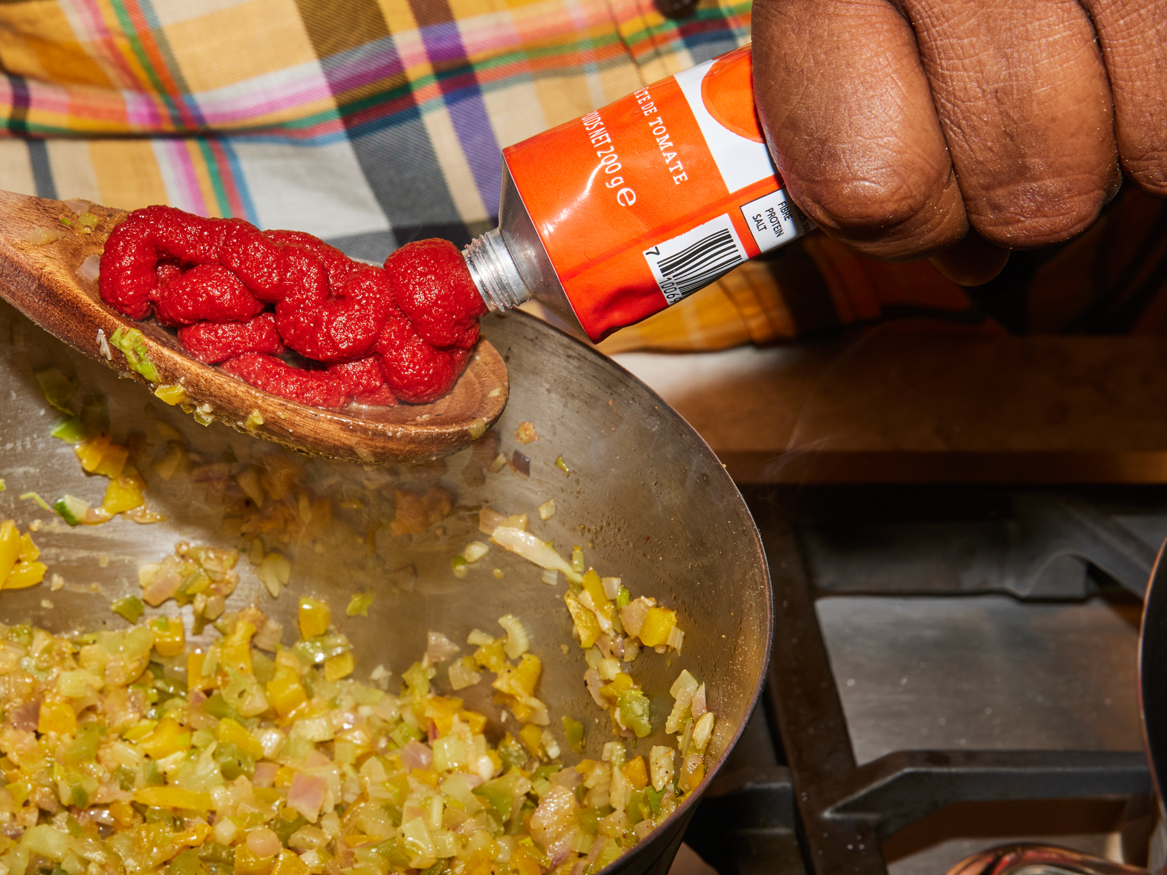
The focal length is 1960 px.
Q1. Is the gap between the camera and the point at (376, 334) smaller than 200 mm?
A1. Nope

Q2. Is the gap between the camera and the tomato paste tube smaller than 200 mm?
A2. Nope

Q3. Is the gap between the camera and the point at (611, 199) smaller than 300 mm?
A3. Nope

Q4. Is the gap between the camera and the point at (309, 610) smaller than 1000 mm?
A4. Yep

Q5. Is the gap between the camera and the point at (466, 744) smaller than 400 mm?
A5. Nope

Q6. distance from the tomato paste tube at (638, 201) to the point at (611, 199)?
A6. Close to 6 mm.

Q7. What's the as-the-crow-flies distance from the point at (309, 610) to the point at (466, 744)?
A7. Approximately 66 mm.

